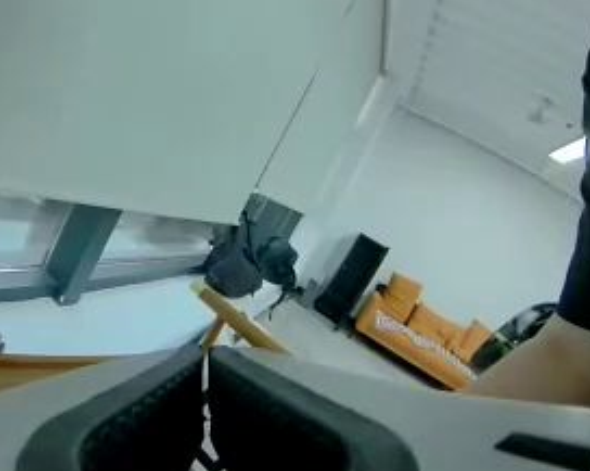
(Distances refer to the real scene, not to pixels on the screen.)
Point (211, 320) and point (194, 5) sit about 118.6 centimetres from each other.
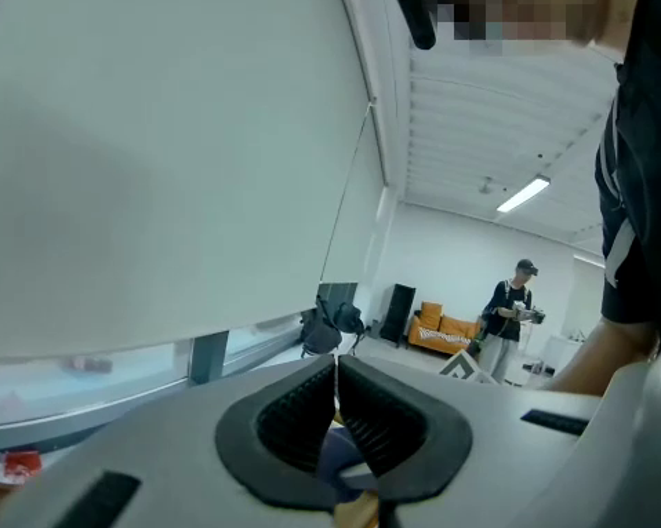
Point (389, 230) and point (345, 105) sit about 254.5 centimetres from each other.
